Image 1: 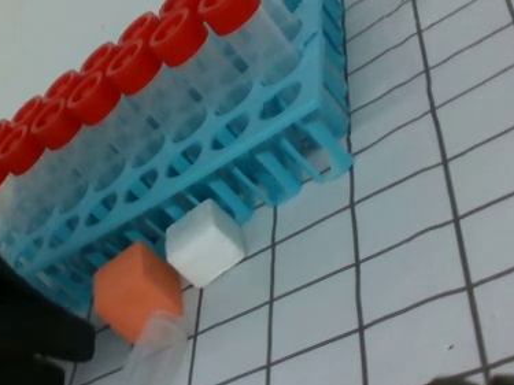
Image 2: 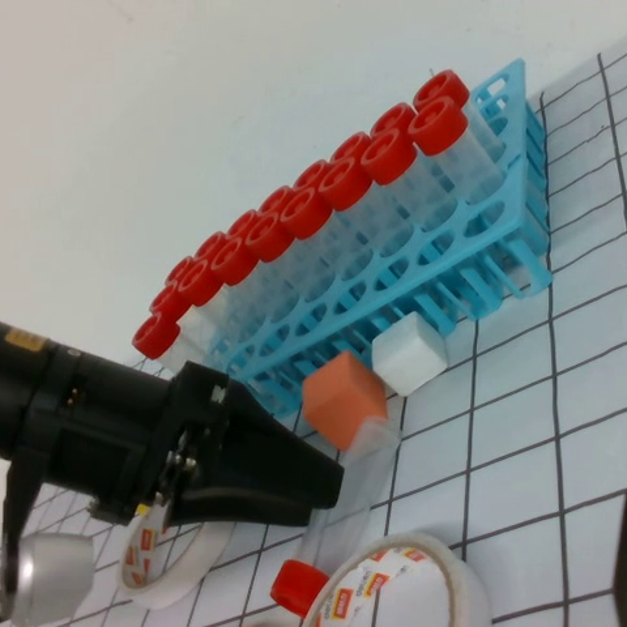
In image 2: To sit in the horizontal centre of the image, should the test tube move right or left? Left.
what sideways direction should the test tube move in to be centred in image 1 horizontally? Right.
